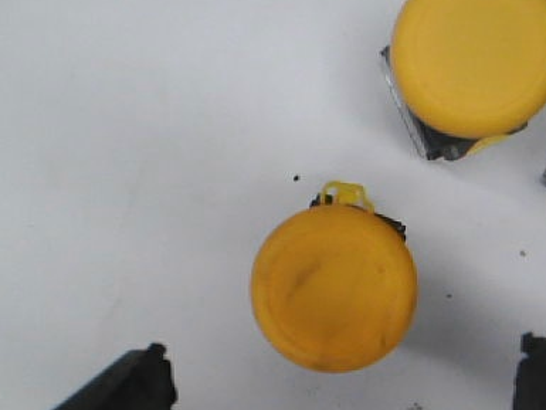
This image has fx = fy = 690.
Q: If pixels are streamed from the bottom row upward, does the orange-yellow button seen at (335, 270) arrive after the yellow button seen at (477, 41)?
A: no
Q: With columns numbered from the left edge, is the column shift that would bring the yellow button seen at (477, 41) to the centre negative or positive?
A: negative
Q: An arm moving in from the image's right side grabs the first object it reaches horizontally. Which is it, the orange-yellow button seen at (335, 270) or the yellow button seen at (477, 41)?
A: the yellow button
